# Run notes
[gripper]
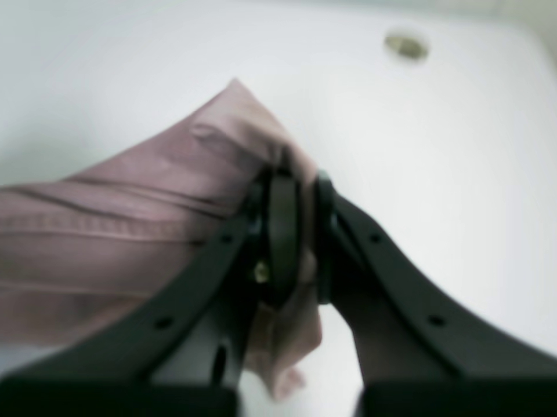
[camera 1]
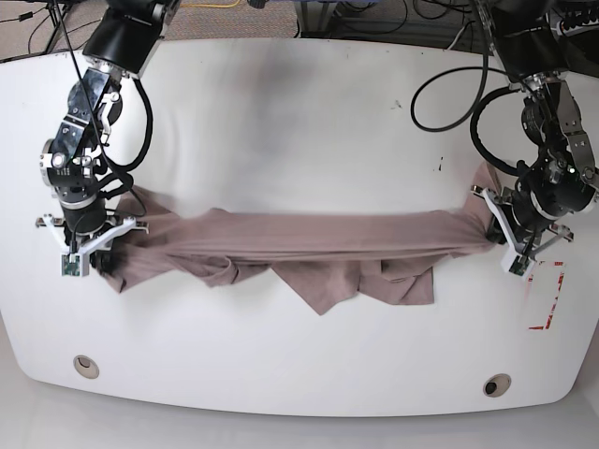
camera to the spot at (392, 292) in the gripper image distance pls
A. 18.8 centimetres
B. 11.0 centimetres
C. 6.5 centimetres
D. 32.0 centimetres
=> C.
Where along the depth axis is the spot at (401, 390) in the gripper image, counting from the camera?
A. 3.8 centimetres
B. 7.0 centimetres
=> A.
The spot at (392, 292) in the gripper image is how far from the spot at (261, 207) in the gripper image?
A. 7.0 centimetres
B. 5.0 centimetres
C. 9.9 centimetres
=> B.
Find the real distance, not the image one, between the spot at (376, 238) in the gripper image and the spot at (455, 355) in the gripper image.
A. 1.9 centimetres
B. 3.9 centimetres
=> B.
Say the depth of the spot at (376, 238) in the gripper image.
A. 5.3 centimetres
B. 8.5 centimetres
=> B.
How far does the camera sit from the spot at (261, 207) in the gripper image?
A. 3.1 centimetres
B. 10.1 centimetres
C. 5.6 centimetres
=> B.
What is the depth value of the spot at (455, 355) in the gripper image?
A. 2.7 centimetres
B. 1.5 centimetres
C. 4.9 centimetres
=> C.
